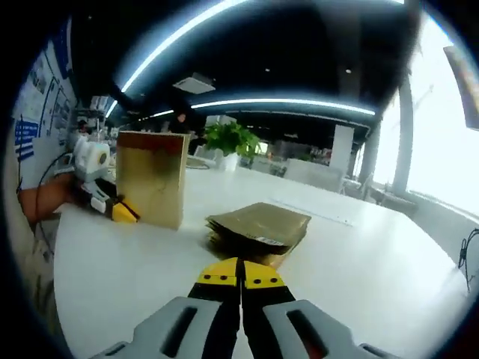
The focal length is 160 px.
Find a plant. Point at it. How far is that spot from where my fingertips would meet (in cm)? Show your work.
Where the fingertips would meet: pixel (259, 248), depth ≈ 12.8 cm
Plant: pixel (230, 137), depth ≈ 90.4 cm
Ahead = object depth - fingertip depth = 90.4 - 12.8 = 77.6 cm
Right of the fingertips ≈ -10.4 cm
Down from the fingertips ≈ -32.5 cm
Straight-line distance = √(ahead² + right² + down²) = √(77.6² + (-10.4)² + (-32.5)²) = 84.8 cm
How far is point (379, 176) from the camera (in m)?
2.626
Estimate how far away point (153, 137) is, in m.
0.198
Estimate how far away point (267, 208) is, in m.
0.326
